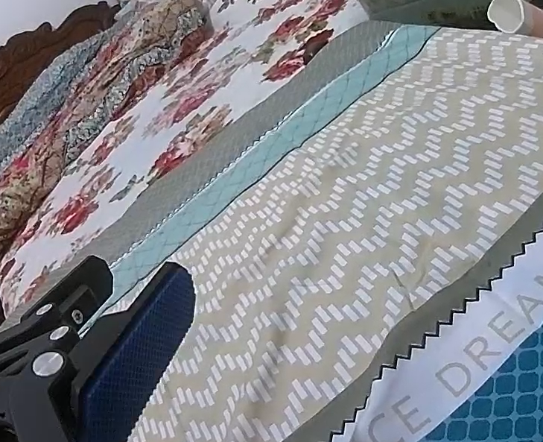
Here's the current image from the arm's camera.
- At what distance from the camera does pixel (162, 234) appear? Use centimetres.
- approx. 53.5 cm
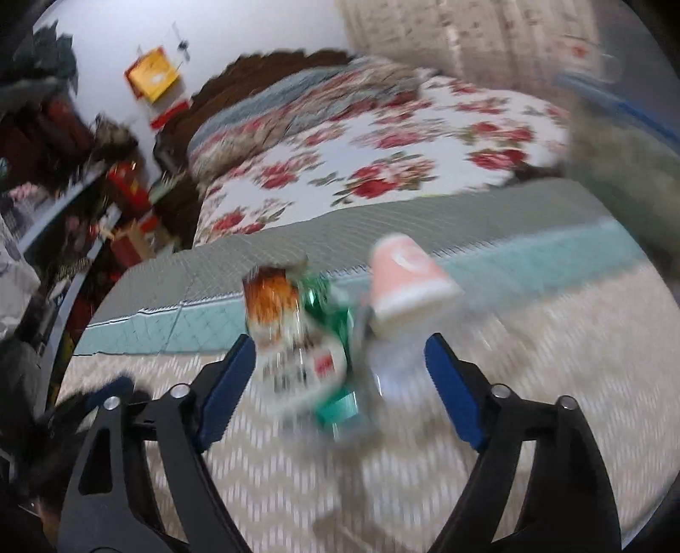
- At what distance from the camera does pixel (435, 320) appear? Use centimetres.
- approx. 22.9 cm
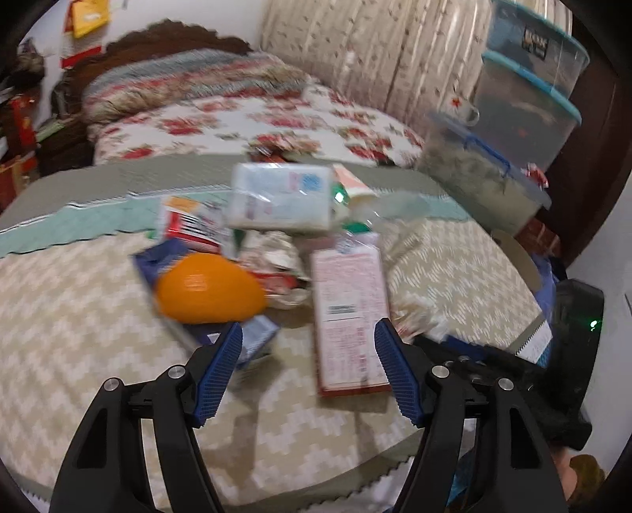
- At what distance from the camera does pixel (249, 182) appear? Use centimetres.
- approx. 21.1 cm
